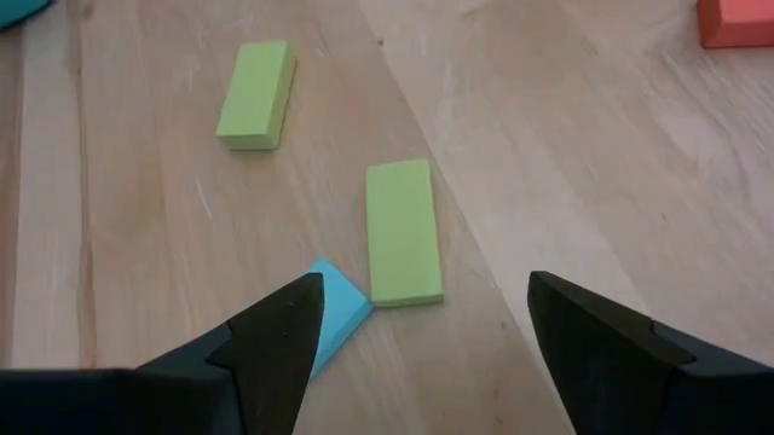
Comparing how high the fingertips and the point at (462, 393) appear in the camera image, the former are higher.
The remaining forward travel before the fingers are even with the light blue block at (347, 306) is 4 centimetres.
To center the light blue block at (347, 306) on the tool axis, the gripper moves 3 centimetres to the left and 3 centimetres down.
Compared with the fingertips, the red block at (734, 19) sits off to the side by 13 centimetres to the right.
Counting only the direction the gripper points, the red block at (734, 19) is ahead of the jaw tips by 9 centimetres.
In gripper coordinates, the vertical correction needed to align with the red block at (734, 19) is 8 centimetres up.
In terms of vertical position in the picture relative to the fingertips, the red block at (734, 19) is further up.
